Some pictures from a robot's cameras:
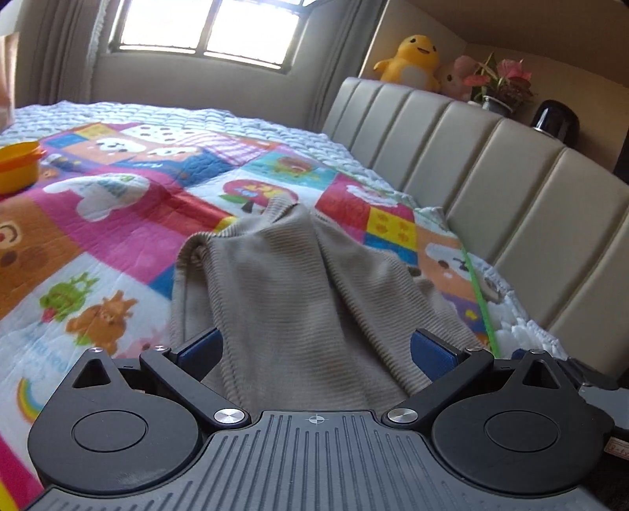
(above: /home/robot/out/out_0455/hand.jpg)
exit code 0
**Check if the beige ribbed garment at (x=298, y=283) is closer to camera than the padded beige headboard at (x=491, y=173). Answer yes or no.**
yes

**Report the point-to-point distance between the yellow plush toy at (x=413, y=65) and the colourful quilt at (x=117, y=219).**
about 135.1 cm

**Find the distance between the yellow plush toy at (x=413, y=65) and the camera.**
about 108.6 cm

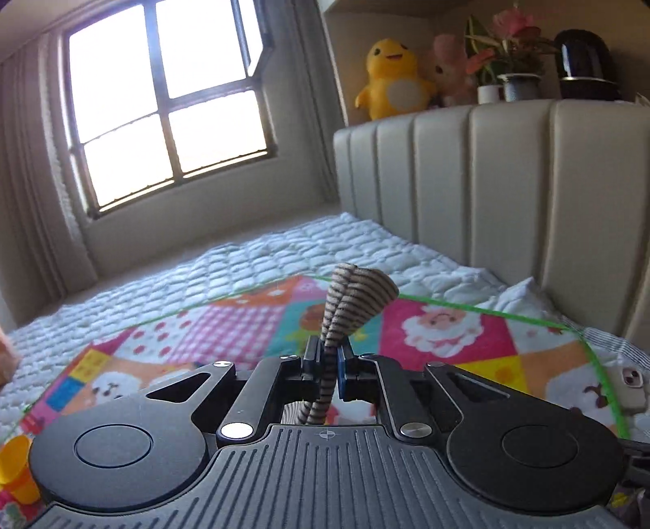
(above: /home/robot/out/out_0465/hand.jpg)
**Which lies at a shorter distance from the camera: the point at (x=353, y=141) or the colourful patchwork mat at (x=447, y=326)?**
the colourful patchwork mat at (x=447, y=326)

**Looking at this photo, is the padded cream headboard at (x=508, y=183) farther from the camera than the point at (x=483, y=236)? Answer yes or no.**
no

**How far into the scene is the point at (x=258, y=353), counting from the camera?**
about 48.5 cm

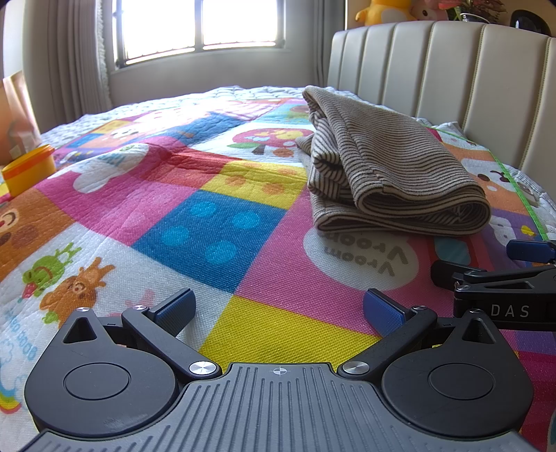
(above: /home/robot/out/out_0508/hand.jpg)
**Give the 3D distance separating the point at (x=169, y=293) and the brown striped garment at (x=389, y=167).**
about 18.8 cm

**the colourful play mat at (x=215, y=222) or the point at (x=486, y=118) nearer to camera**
the colourful play mat at (x=215, y=222)

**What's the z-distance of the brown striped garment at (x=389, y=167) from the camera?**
about 19.3 cm

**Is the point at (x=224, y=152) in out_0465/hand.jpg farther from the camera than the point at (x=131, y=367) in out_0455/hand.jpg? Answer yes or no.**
yes

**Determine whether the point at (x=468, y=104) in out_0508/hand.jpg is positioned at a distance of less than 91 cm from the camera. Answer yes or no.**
yes

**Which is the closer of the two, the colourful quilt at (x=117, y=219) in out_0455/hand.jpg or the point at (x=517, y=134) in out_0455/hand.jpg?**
the colourful quilt at (x=117, y=219) in out_0455/hand.jpg

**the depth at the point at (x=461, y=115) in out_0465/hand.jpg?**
about 50.7 cm

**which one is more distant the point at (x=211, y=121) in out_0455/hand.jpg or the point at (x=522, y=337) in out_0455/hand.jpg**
the point at (x=211, y=121) in out_0455/hand.jpg

